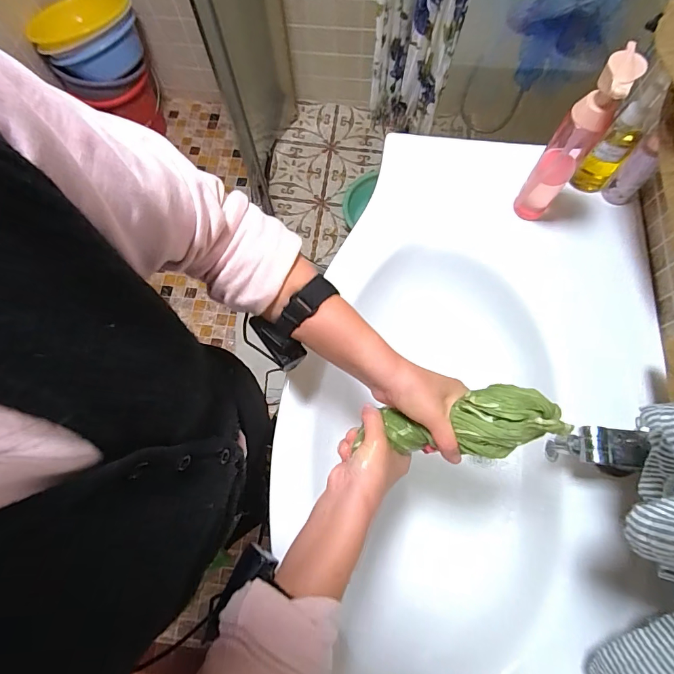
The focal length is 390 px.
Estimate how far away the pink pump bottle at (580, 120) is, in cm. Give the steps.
Opposite edges: (637, 52), (519, 217)
True size ~ 27.0 cm
Size in pixels = sqrt((637 - 519)**2 + (217 - 52)**2) = 203 px
Distance = focal length * true size / size in pixels = 390 * 27.0 / 203 = 51.9 cm
